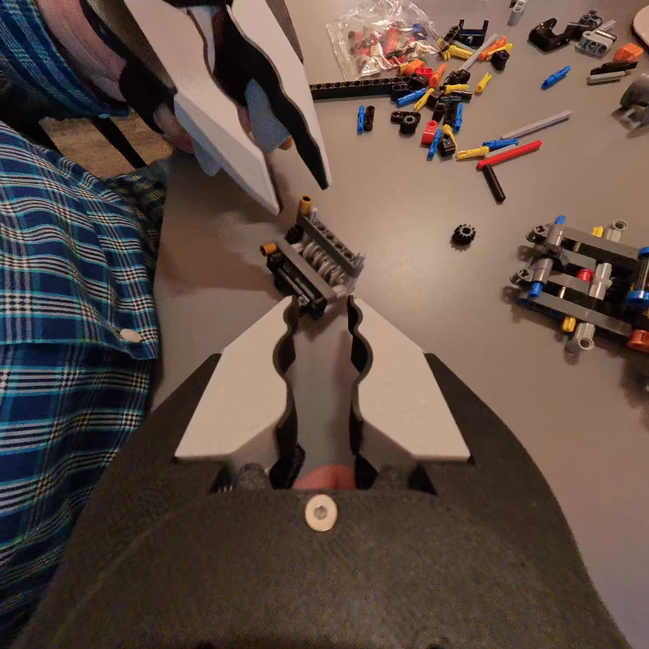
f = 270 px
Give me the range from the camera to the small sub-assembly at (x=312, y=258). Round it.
Somewhere near 17 centimetres.
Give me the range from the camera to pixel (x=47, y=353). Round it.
Somewhere near 11 centimetres.
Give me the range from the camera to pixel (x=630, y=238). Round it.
Somewhere near 17 centimetres.
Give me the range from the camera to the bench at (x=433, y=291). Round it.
Somewhere near 17 centimetres.
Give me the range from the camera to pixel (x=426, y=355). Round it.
Somewhere near 9 centimetres.
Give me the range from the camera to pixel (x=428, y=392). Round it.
Somewhere near 8 centimetres.
